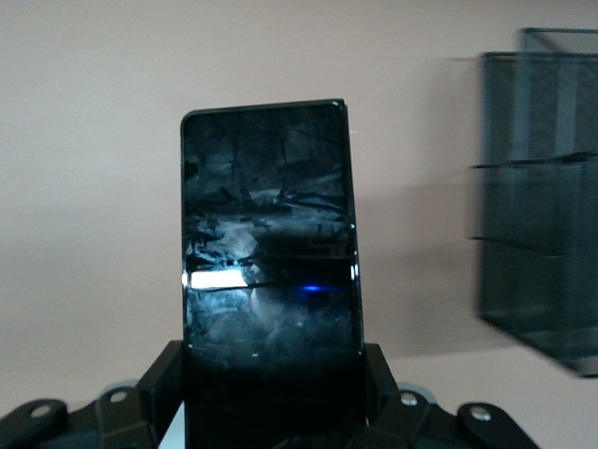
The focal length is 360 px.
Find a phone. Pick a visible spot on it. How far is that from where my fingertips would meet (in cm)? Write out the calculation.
Where the fingertips would meet: at (277, 357), depth: about 16.4 cm
Phone: at (273, 326), depth: about 14.0 cm
Forward = object depth - fingertip depth = 14.0 - 16.4 = -2.4 cm
Right of the fingertips: about 0.0 cm
Down from the fingertips: about -2.1 cm
Straight-line distance = sqrt(forward^2 + right^2 + down^2) = sqrt((-2.4)^2 + 0.0^2 + (-2.1)^2) = 3.2 cm
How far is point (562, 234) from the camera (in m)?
0.324
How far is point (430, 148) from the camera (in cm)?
43.9
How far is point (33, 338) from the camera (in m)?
0.394
